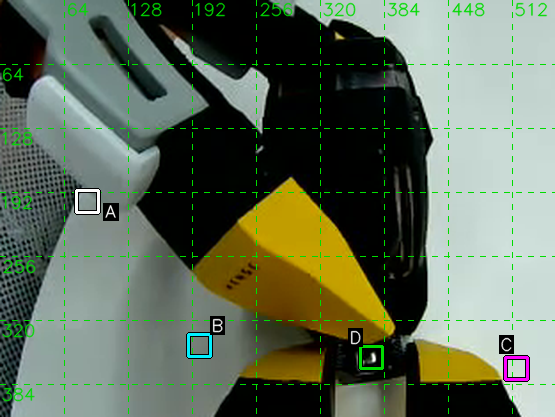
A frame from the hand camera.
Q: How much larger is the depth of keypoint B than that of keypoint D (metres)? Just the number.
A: 0.033
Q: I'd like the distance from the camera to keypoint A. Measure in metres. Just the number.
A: 0.223
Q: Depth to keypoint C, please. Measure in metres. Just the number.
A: 0.109
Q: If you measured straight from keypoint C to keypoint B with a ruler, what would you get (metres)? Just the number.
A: 0.125
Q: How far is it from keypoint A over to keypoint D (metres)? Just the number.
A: 0.194
